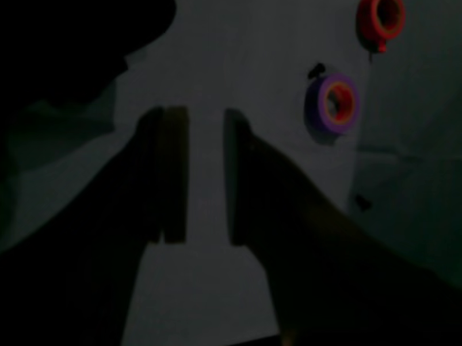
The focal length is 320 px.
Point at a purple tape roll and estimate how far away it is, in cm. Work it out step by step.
Pixel: (331, 102)
Endpoints: (332, 74), (332, 133)
Size in the image = 133 - 74 = 59 px
Physical size ≈ 4.9 cm
Distance from the camera = focal length · physical size / size in the image = 320 · 4.9 / 59 = 26.6 cm
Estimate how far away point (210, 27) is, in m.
0.223
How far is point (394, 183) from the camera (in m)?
0.334
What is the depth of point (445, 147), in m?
0.381
